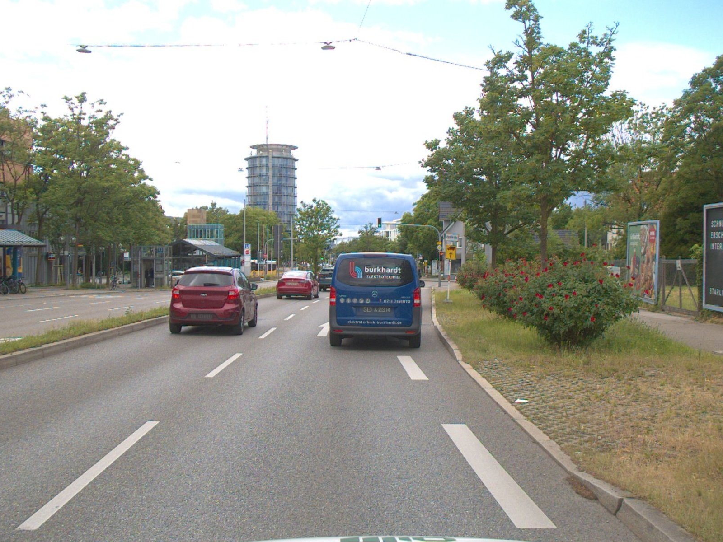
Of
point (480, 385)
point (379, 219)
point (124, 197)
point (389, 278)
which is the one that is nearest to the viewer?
point (480, 385)

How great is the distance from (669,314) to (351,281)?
44.8 ft

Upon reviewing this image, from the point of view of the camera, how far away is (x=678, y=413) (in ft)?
25.2

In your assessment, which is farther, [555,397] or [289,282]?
[289,282]

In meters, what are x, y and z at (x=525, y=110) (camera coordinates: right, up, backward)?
(3.50, 3.26, -15.57)

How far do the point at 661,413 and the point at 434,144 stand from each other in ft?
76.7

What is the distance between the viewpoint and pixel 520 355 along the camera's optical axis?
12550 mm

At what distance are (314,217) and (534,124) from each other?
49251mm

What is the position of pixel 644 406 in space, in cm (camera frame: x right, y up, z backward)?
(315, -144, -813)

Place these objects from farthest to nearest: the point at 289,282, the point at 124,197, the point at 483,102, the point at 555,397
the point at 124,197 → the point at 289,282 → the point at 483,102 → the point at 555,397

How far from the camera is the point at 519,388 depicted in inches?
376

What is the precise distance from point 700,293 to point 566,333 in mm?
10265

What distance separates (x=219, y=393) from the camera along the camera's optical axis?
9.07m

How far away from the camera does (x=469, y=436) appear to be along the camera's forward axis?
7.04 meters

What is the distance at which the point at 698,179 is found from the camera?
5177 centimetres

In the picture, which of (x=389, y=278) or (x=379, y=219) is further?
(x=379, y=219)

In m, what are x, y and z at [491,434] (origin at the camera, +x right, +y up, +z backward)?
(1.25, -1.50, -7.02)

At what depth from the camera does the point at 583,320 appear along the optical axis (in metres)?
12.5

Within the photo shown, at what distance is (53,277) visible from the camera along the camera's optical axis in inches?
2912

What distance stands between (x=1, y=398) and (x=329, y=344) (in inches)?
307

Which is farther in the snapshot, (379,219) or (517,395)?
(379,219)

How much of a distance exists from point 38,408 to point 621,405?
6.42 m

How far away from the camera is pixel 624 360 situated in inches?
450
